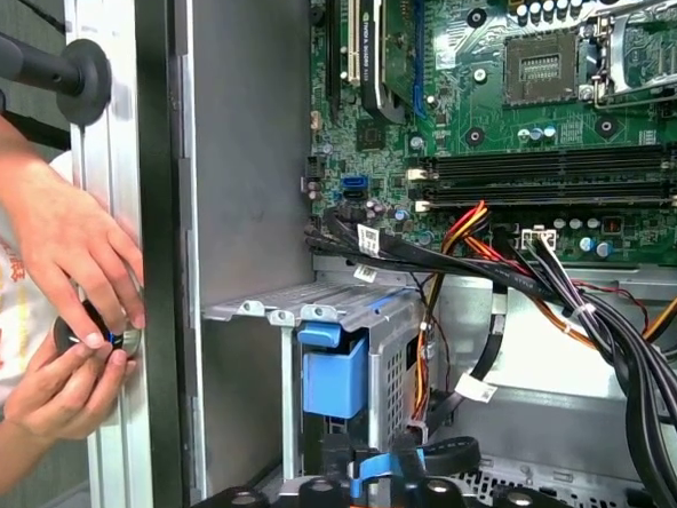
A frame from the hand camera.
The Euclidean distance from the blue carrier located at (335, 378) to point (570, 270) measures 18.2 cm.
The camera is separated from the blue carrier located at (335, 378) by 18.9 cm.
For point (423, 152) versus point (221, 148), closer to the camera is point (221, 148).
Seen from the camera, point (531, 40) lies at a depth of 27.6 cm.
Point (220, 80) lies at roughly 24.5 cm from the camera.
